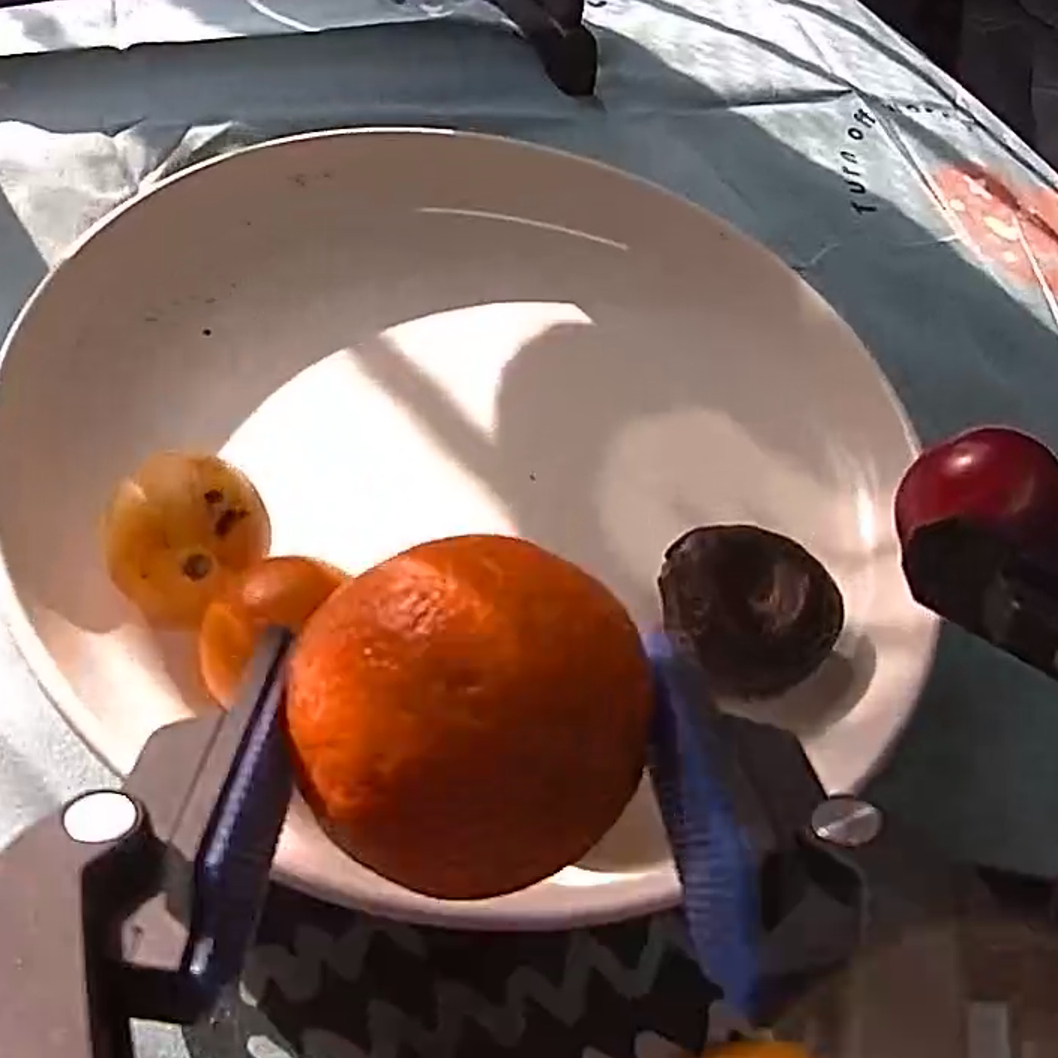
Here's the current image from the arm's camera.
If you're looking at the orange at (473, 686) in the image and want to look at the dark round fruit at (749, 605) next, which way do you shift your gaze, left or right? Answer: Right.
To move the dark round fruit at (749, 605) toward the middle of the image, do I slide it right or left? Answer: Left.
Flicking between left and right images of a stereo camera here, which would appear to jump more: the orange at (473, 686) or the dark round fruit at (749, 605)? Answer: The orange.
